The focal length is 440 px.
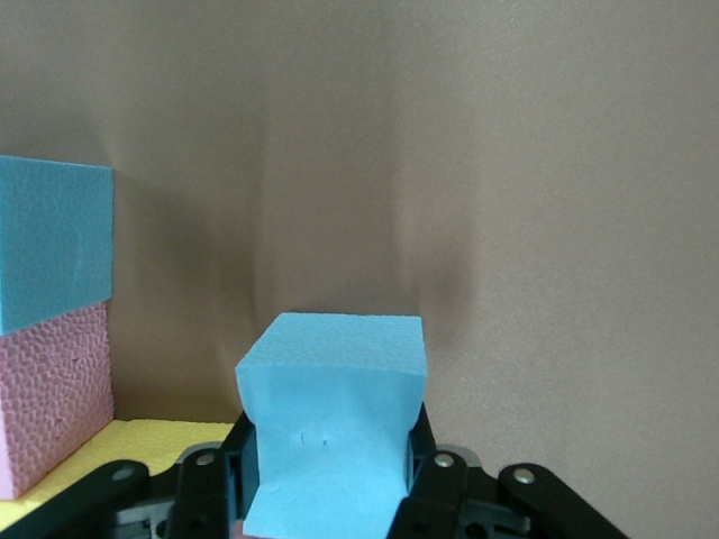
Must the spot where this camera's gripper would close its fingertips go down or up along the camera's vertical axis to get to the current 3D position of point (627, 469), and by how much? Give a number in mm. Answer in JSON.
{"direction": "down", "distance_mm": 21}

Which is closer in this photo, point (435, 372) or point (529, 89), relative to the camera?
point (529, 89)

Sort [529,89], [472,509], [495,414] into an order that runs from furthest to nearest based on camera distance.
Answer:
[495,414]
[529,89]
[472,509]

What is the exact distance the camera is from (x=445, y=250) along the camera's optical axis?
7.03 inches

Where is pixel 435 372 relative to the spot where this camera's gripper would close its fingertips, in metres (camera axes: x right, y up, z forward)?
(0.041, 0.020, 0.023)

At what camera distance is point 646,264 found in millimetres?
170

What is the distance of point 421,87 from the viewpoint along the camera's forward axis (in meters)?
0.170

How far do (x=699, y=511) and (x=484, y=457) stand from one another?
3.58 inches

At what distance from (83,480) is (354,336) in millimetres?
88

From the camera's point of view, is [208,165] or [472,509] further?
[208,165]

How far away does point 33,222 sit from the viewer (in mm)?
149

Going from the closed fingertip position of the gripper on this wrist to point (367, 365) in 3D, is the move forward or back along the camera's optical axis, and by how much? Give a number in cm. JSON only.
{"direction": "back", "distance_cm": 3.2}

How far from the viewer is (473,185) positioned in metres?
0.173

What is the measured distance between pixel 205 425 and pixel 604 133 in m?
0.210

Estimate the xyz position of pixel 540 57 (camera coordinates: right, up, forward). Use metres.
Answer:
(0.067, 0.082, 0.163)

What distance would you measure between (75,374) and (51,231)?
2.45 inches

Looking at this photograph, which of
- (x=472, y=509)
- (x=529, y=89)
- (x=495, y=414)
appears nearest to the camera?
(x=472, y=509)

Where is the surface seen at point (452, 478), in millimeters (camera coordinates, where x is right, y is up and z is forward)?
(22, -51, 108)

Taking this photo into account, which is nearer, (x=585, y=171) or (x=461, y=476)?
(x=461, y=476)

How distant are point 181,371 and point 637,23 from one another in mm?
234

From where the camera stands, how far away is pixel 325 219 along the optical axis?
0.182m

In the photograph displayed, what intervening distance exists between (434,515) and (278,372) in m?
0.063

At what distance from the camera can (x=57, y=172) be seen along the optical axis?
159mm

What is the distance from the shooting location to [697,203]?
0.165 m

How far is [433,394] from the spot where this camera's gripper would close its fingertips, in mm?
48

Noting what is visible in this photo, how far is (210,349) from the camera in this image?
197mm

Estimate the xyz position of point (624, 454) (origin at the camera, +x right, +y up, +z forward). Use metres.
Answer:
(0.111, -0.076, 0.183)
